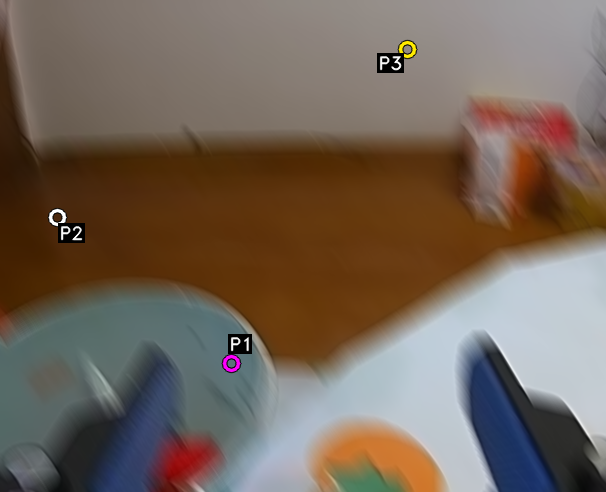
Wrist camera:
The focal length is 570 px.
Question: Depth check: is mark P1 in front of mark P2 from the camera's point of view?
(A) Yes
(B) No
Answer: A

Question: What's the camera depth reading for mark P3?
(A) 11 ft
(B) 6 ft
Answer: B

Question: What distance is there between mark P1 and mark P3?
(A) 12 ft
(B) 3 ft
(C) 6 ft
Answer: C

